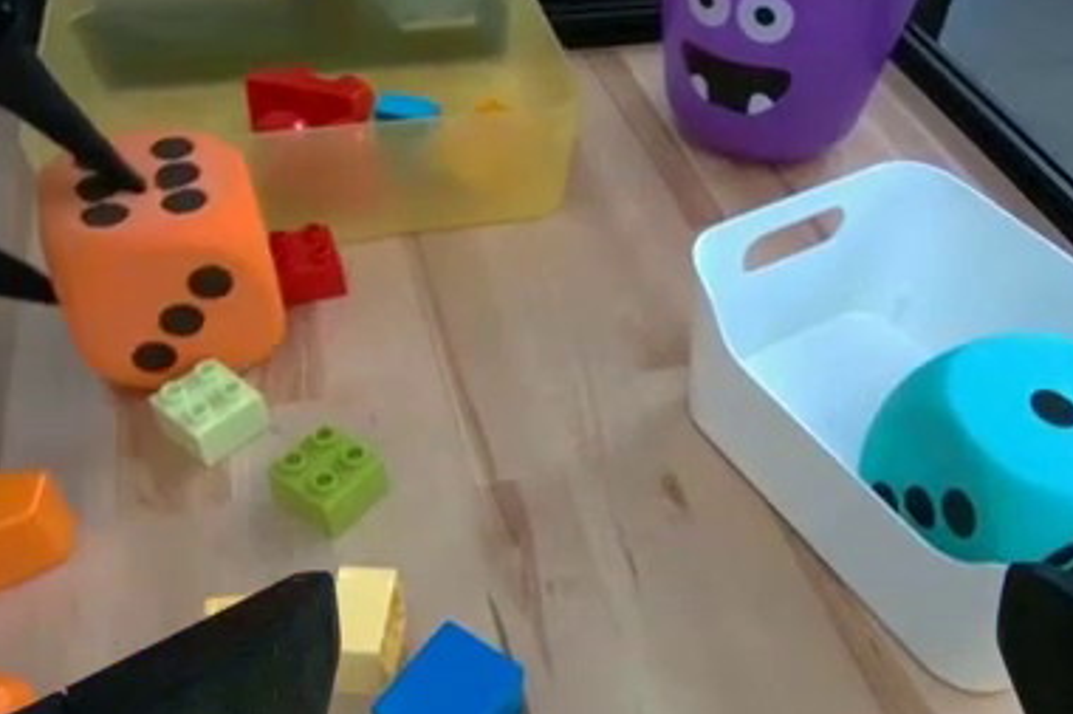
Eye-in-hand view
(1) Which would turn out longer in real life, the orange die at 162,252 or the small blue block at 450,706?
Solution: the orange die
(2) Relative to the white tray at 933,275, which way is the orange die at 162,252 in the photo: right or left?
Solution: left
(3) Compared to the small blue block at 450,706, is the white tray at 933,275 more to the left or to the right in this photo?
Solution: right
